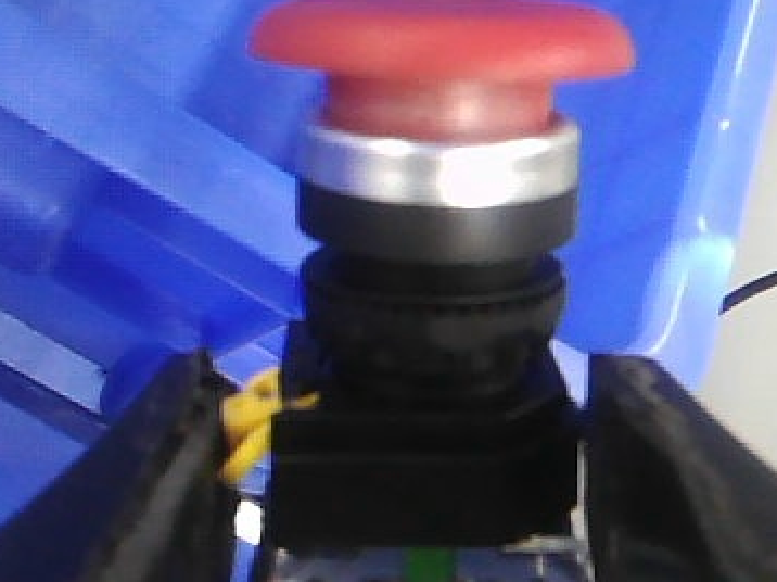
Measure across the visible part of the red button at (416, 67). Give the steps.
Real size ≈ 3.1 cm
Endpoints: (284, 64), (616, 73)
Apparent size = sqrt((616 - 284)^2 + (73 - 64)^2) = 332 px
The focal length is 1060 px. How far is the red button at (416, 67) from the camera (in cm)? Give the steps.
Depth = focal length * real size / apparent size = 1060 * 3.1 / 332 = 9.9 cm
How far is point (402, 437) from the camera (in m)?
0.106
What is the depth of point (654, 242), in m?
0.216
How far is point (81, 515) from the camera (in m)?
0.084
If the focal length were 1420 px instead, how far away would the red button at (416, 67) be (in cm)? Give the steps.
Depth = focal length * real size / apparent size = 1420 * 3.1 / 332 = 13.3 cm
